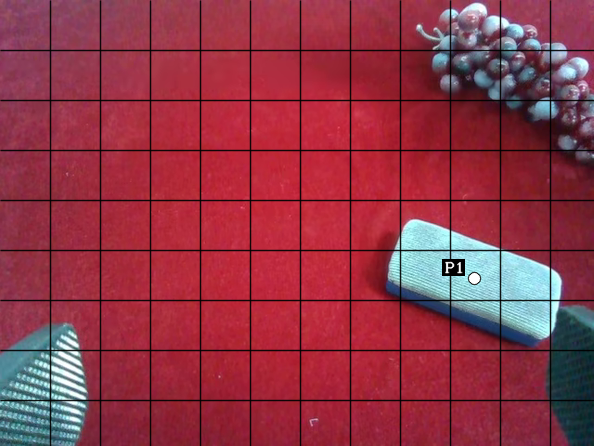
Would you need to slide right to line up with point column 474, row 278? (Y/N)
Y
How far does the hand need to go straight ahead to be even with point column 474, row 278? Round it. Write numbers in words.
Twenty-four centimetres
